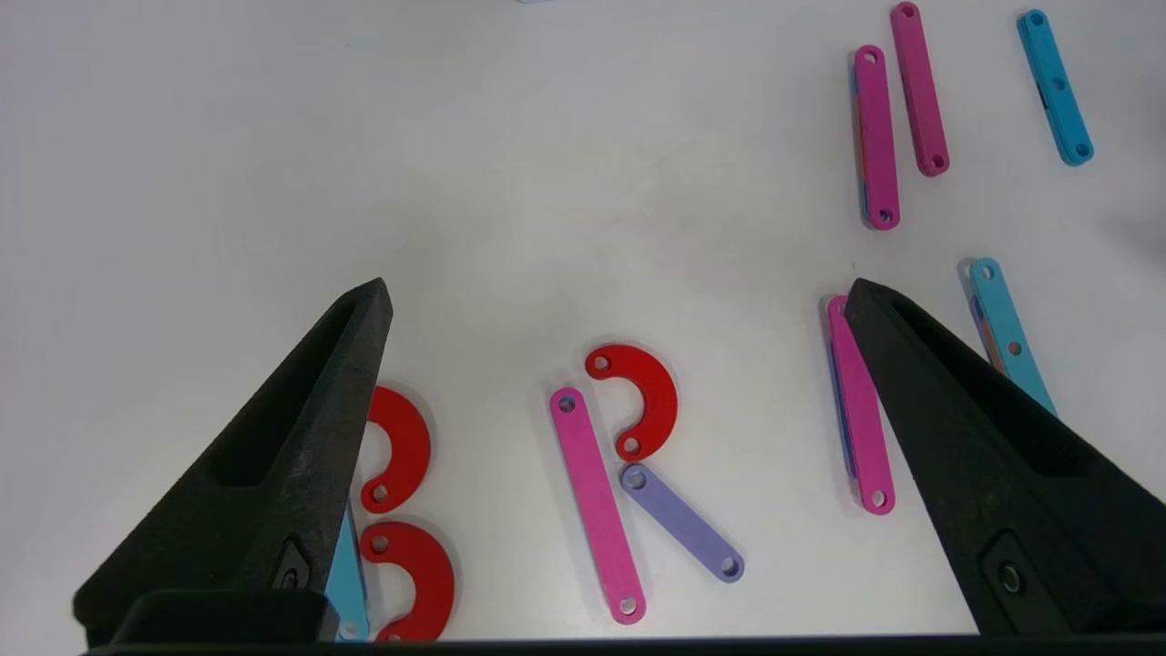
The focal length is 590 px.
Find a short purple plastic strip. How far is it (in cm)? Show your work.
Position in the image: (641, 484)
Endpoints: (624, 469), (740, 577)
Size in pixels = √((740 - 624)² + (577 - 469)²) = 158 px
Physical size ≈ 8.9 cm
Distance = focal length × physical size / size in pixels = 590 × 8.9 / 158 = 33.2 cm
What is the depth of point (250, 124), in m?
0.358
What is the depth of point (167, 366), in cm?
32.6
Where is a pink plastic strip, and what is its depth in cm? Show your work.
Position in the image: (568, 408)
Endpoints: (561, 389), (632, 622)
Size in pixels = √((632 - 561)² + (622 - 389)²) = 244 px
Physical size ≈ 13.1 cm
Distance = focal length × physical size / size in pixels = 590 × 13.1 / 244 = 31.7 cm
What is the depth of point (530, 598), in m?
0.321
